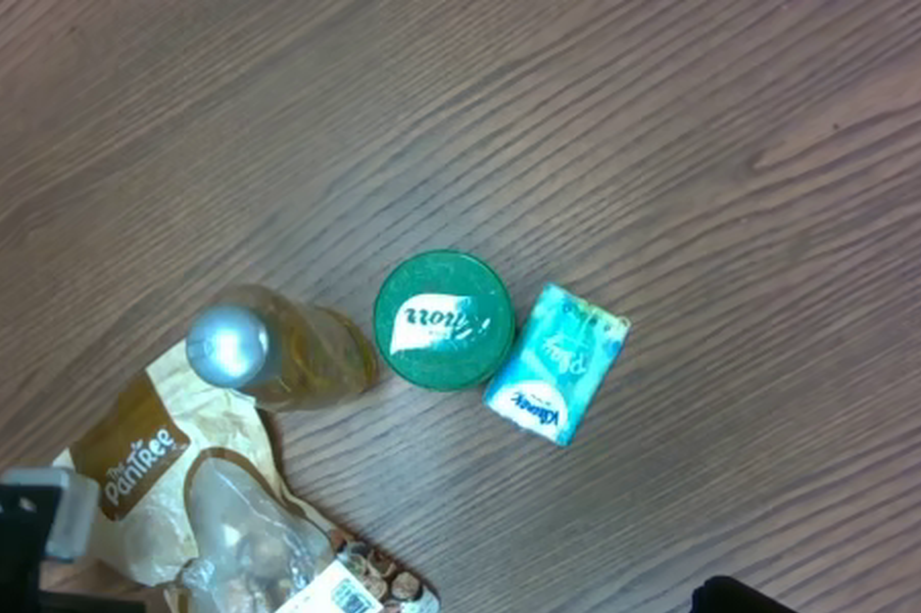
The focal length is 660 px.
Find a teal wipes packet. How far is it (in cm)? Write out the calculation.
Location: (546, 385)
Opposite edges: (523, 425), (590, 304)
Apparent size = √((590 - 523)² + (425 - 304)²) = 138 px
Actual size ≈ 7.3 cm
Depth = focal length · actual size / apparent size = 660 · 7.3 / 138 = 34.9 cm
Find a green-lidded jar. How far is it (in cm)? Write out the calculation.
Location: (446, 319)
Opposite edges: (374, 319), (513, 319)
Apparent size = 513 - 374 = 139 px
Actual size ≈ 6.3 cm
Depth = focal length · actual size / apparent size = 660 · 6.3 / 139 = 29.9 cm
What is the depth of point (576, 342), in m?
0.35
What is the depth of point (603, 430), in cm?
37.1
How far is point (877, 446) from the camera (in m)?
0.35
